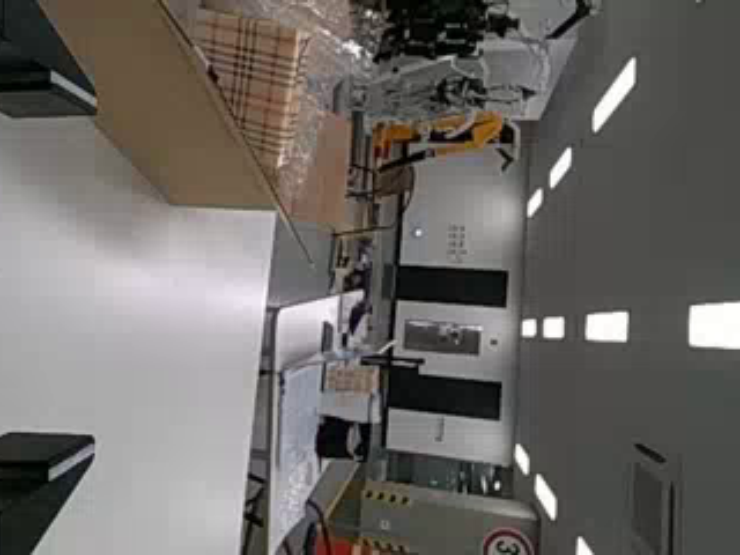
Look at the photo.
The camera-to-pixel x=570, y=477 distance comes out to 6.15 m.
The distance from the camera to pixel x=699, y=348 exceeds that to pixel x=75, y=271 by 3.12 m.
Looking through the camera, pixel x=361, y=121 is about 5.54 m away.
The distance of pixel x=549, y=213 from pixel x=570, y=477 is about 4.05 m.
